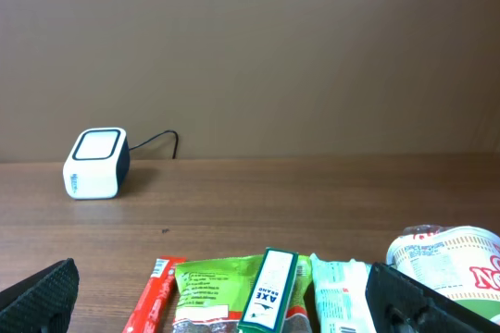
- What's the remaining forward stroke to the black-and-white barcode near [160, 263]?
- 200 mm
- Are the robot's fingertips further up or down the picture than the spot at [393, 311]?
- Up
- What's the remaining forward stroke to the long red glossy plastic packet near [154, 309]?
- 135 mm
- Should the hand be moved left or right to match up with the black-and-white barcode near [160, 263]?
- Left
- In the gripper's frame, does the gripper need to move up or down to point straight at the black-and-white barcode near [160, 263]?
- Down
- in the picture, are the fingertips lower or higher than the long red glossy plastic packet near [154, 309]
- Higher
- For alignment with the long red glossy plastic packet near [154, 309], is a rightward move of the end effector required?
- No
